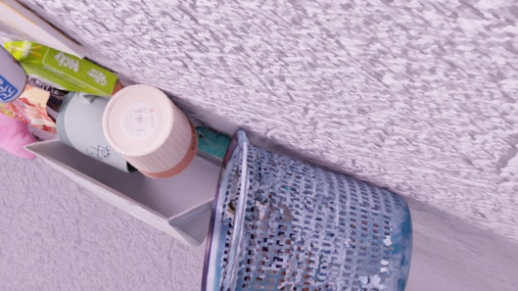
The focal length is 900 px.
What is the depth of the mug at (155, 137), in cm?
98.2
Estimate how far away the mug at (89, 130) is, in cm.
108.7
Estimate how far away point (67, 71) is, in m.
0.979
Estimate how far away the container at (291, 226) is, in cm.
138.2
